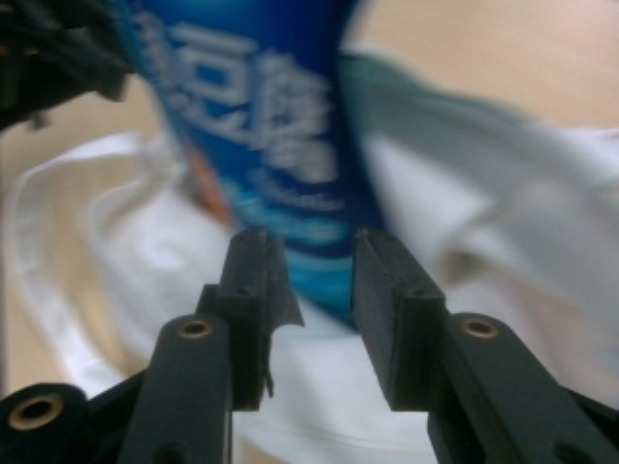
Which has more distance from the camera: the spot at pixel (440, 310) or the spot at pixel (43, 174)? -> The spot at pixel (43, 174).
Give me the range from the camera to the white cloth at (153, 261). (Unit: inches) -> 11.0 in.
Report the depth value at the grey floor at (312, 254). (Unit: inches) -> I don't see any grey floor in this image.
